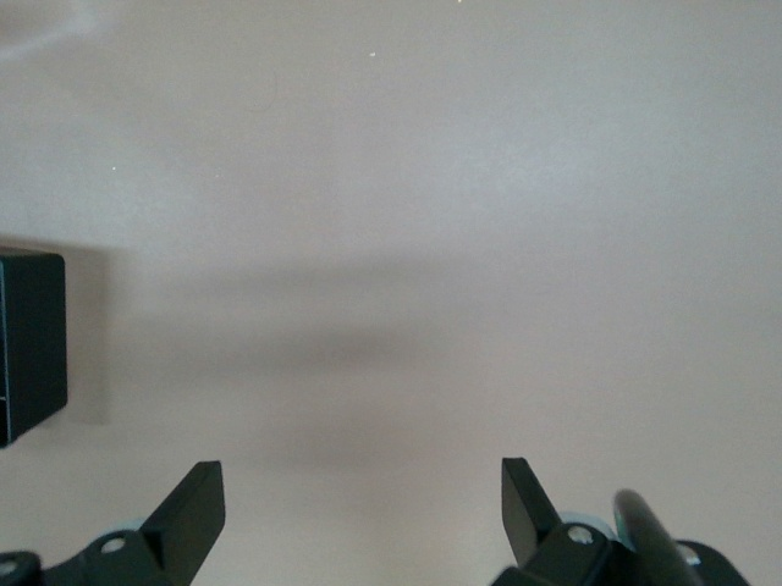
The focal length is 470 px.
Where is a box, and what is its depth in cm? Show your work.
Position in the image: (32, 342)
Edge pixels: (34, 250), (34, 427)
Span in the image = 427 - 250 = 177 px
Real span ≈ 22.5 cm
Distance from the camera = focal length * real span / span in the image = 470 * 22.5 / 177 = 59.7 cm
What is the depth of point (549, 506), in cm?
11.7
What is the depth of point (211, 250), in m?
0.608
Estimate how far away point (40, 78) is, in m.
0.592
